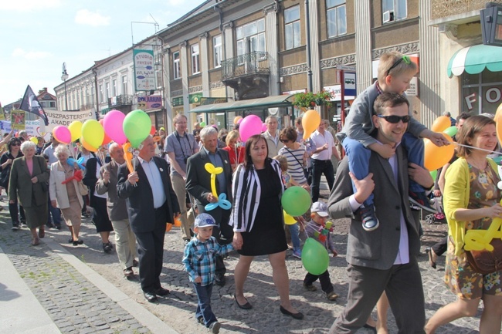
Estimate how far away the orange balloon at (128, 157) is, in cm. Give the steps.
Opposite edges: (125, 142), (131, 173)
Real size ~ 37.9 cm
Apparent size = sqrt((131 - 125)**2 + (173 - 142)**2) = 32 px
Focal length ~ 440 px
Distance = focal length * real size / apparent size = 440 * 37.9 / 32 = 521.1 cm
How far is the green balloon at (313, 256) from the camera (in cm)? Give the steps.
Opposite edges: (314, 238), (314, 274)
Real size ~ 33.1 cm
Apparent size = 274 - 238 = 36 px
Distance = focal length * real size / apparent size = 440 * 33.1 / 36 = 404.6 cm
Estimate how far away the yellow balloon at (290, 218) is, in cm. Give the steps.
Opposite edges: (283, 212), (297, 222)
Real size ~ 19.5 cm
Apparent size = sqrt((297 - 283)**2 + (222 - 212)**2) = 17 px
Distance = focal length * real size / apparent size = 440 * 19.5 / 17 = 504.7 cm
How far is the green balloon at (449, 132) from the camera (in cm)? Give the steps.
Opposite edges: (445, 129), (455, 134)
Real size ~ 15.0 cm
Apparent size = sqrt((455 - 445)**2 + (134 - 129)**2) = 11 px
Distance = focal length * real size / apparent size = 440 * 15.0 / 11 = 600.0 cm
